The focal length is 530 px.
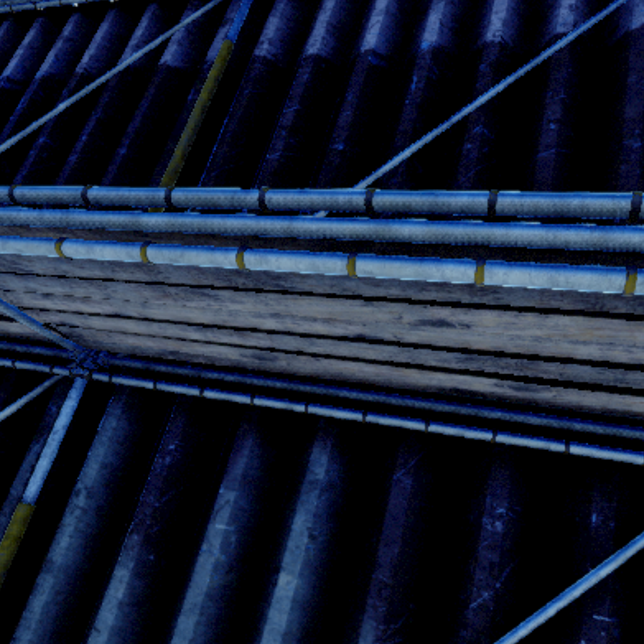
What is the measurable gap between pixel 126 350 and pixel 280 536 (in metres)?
1.51

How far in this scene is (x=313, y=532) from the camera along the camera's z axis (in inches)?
109

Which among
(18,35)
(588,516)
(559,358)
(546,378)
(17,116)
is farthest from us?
(18,35)

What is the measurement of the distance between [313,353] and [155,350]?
1.14 meters

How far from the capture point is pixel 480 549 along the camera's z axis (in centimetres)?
245

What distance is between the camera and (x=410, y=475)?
274cm

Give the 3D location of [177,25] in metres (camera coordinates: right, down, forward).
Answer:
(-1.32, -2.73, 5.41)

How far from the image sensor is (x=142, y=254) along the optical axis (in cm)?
175

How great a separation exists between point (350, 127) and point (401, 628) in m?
3.43

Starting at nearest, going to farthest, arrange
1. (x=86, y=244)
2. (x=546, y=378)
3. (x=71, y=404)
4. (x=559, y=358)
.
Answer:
(x=86, y=244), (x=559, y=358), (x=546, y=378), (x=71, y=404)

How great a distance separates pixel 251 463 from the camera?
310 centimetres

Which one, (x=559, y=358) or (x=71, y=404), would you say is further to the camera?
(x=71, y=404)

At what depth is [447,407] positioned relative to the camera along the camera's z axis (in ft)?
8.92

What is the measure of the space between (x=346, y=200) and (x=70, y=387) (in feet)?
9.78

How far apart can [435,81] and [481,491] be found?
3.13 metres

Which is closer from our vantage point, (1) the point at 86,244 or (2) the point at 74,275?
(1) the point at 86,244

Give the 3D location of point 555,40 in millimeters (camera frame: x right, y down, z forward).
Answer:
(1709, -2008, 3919)

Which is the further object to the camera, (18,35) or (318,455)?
(18,35)

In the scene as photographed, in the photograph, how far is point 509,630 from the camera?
2307 millimetres

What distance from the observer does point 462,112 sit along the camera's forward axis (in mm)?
3766

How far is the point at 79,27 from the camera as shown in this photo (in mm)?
6213

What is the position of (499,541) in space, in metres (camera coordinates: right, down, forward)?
(0.88, 1.09, 2.44)

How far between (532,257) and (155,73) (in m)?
4.82
